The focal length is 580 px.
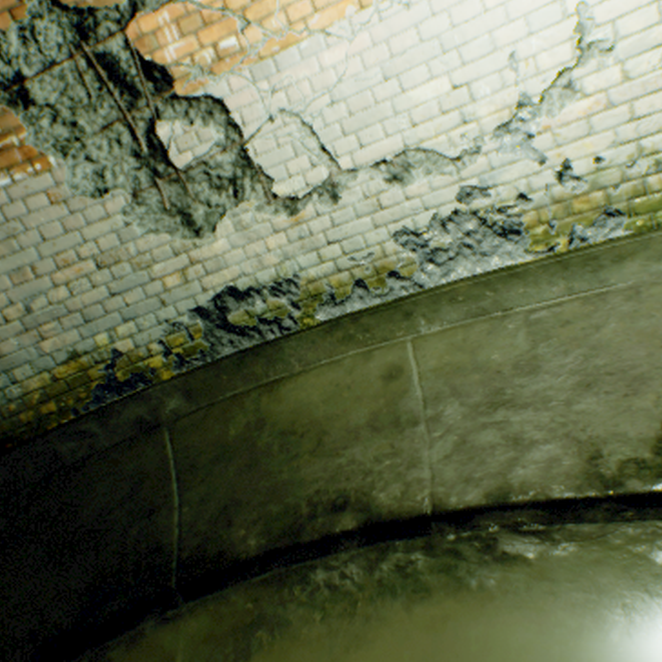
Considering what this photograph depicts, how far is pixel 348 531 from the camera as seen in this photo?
2.53m

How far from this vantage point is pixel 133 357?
12.8 feet

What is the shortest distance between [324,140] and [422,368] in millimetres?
1460

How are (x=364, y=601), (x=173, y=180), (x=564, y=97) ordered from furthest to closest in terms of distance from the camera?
(x=173, y=180)
(x=564, y=97)
(x=364, y=601)

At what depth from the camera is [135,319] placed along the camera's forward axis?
12.7 feet

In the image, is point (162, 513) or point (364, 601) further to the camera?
point (162, 513)

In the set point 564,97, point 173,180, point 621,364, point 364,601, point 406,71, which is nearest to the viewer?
point 364,601

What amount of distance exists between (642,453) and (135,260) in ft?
10.0

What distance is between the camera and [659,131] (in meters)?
2.93

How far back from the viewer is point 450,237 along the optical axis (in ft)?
11.6

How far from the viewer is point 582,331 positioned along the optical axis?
3.04 m

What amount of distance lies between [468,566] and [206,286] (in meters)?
2.46

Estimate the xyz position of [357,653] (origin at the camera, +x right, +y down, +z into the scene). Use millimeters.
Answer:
(91, 1139, 1969)

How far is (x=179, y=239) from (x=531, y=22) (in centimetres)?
231

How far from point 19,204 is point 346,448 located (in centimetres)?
248

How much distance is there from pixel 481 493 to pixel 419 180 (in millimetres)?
1883

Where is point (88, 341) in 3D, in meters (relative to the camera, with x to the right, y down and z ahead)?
(-1.60, 0.08, 3.80)

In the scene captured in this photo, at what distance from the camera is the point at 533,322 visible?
3.23 m

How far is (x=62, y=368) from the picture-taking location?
378 cm

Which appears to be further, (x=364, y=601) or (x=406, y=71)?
(x=406, y=71)

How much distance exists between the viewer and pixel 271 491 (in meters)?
3.04

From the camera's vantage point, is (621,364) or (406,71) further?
(406,71)

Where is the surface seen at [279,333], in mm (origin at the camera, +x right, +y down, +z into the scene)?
(-354, 31, 3925)
